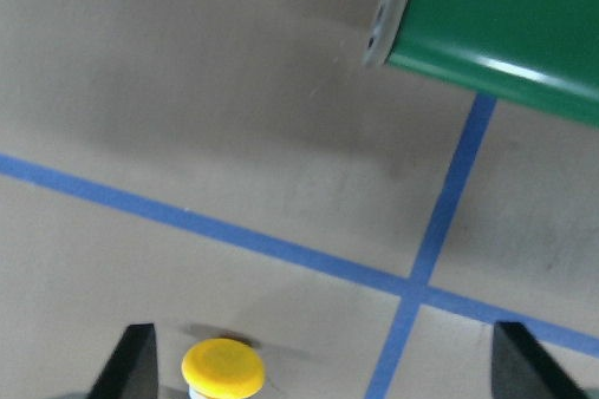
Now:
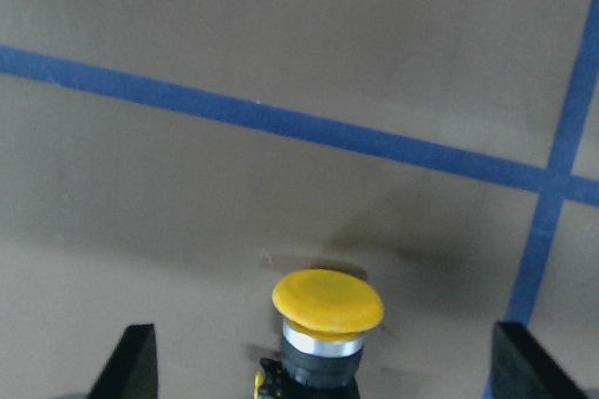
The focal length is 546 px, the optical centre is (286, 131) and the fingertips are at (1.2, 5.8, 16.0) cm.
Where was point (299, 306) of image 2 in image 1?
[198, 375]
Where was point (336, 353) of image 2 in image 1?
out of view
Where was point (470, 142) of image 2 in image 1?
[350, 254]
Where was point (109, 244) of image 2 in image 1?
[65, 308]
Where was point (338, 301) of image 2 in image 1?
[228, 373]
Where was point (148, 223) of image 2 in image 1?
[95, 294]
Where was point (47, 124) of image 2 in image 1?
[23, 213]
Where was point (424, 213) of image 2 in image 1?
[310, 303]
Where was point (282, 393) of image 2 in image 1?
out of view
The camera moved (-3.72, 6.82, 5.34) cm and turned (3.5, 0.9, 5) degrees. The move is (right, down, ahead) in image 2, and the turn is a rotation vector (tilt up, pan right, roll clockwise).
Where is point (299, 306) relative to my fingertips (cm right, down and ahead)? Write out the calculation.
In image 1: (198, 375)
Lens distortion: small
Without the rotation = (198, 375) rotated by (-3.5, -0.9, -5) degrees = (210, 424)
Disparity in y = 424 - 306 = 118 px
Pixels from centre = 424 - 131 = 293 px
Depth = (focal length * move down - pixels from centre * move ahead) / disparity = (546 * 6.82 - 293 * 5.34) / 118 = (3723.72 - 1564.62) / 118 = 2159.1 / 118 = 18.3 cm
Right of the camera = (x - centre x) * depth / focal length = (299 - 286) * 18.3 / 546 = 0.4 cm
Down from the camera = (y - centre y) * depth / focal length = (306 - 131) * 18.3 / 546 = 5.9 cm
From the fingertips = (right, down, depth) - fingertips = (0.4, 5.9, 18.3) - (1.2, 5.8, 16.0) = (-0.8, 0.1, 2.3) cm
Between the fingers? no
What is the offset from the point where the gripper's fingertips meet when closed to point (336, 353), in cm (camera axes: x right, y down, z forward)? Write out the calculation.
In image 1: out of view, so can't triangulate
Depth: about 18.2 cm
Right of the camera = (x - centre x) * depth / focal length = (336 - 286) * 18.2 / 546 = 1.7 cm
Down from the camera = (y - centre y) * depth / focal length = (353 - 131) * 18.2 / 546 = 7.4 cm
From the fingertips = (right, down, depth) - fingertips = (1.7, 7.4, 18.2) - (1.2, 5.8, 16.0) = (0.5, 1.6, 2.2) cm
Between the fingers? no
